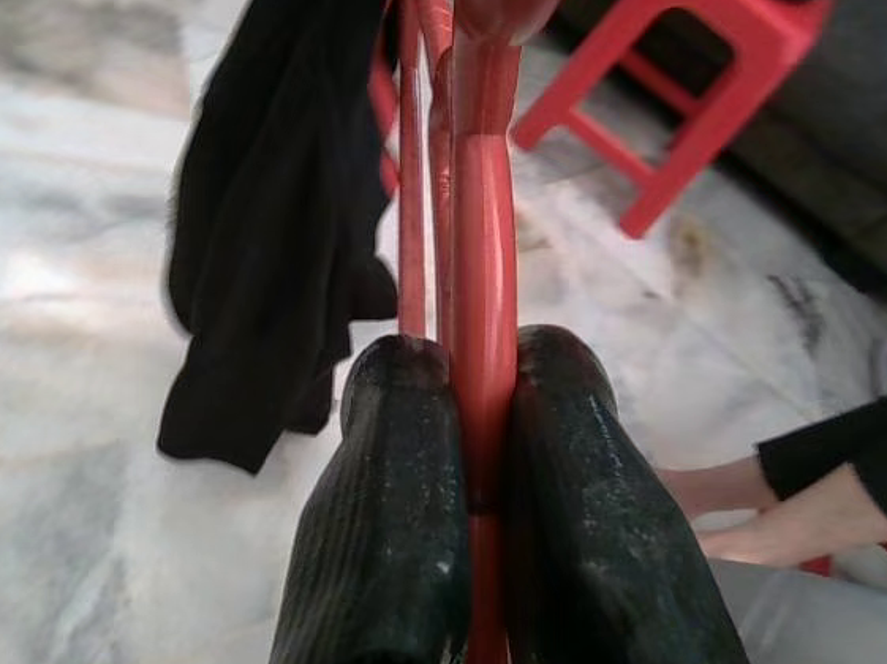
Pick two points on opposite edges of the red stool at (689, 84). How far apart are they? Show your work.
Physical size ≈ 29.4 cm
Endpoints: (607, 16), (741, 127)
Apparent size = √((741 - 607)² + (127 - 16)²) = 174 px
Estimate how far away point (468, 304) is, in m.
0.080
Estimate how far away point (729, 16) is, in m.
0.981
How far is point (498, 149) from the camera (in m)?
0.086
